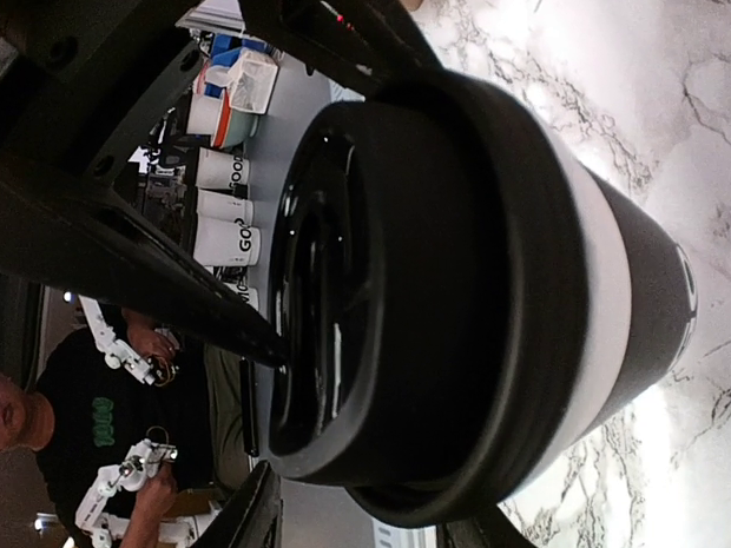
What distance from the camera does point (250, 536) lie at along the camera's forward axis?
0.209ft

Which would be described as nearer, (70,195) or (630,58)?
(70,195)

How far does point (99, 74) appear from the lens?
8.0 centimetres

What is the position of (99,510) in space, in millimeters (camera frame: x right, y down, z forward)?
(-573, 517, 646)

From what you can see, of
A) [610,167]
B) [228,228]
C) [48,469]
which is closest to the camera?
[610,167]

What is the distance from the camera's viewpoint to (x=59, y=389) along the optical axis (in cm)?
77.0

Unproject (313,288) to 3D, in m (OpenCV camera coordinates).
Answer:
(-0.010, 0.003, 0.078)

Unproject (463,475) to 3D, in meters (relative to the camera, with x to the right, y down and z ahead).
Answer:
(0.012, 0.025, 0.046)

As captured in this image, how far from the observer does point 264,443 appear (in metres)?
0.553

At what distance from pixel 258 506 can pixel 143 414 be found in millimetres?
981

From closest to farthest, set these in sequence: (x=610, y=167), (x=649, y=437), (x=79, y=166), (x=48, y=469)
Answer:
(x=79, y=166) < (x=649, y=437) < (x=610, y=167) < (x=48, y=469)

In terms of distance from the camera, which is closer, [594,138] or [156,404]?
[594,138]

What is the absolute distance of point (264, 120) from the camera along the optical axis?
26.74 inches

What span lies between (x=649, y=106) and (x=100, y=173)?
19.5cm

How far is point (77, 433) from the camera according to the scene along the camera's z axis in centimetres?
74.3

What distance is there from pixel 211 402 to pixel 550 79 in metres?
0.933

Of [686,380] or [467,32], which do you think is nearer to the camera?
[686,380]

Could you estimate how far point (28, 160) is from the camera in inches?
2.73

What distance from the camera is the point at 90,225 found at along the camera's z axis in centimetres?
6.1

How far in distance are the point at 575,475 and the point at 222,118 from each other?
2.407 feet

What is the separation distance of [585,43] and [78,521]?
42.31 inches

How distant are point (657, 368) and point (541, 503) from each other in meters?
0.109

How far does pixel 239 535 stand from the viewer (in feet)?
0.199
